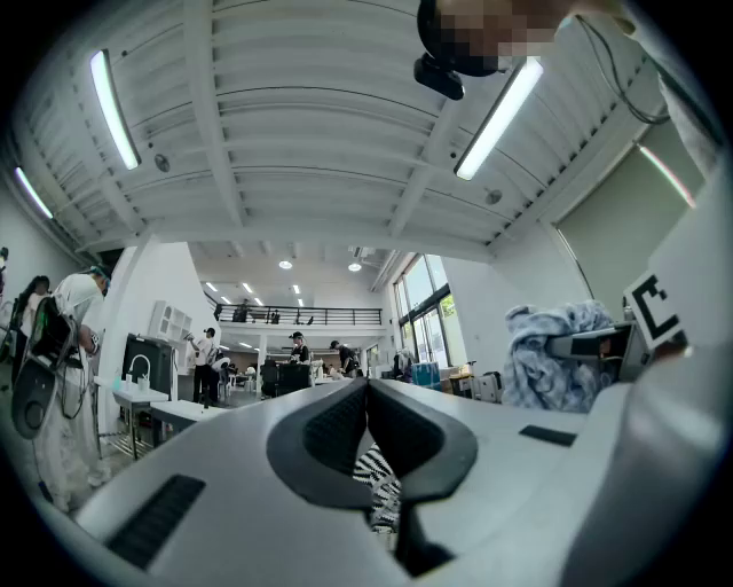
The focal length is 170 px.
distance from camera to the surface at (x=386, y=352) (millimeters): 7466
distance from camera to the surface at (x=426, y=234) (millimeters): 2411
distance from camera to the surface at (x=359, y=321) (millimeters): 7616
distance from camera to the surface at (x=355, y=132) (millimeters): 1188
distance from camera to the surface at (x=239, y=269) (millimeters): 6586
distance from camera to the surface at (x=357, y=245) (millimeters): 2247
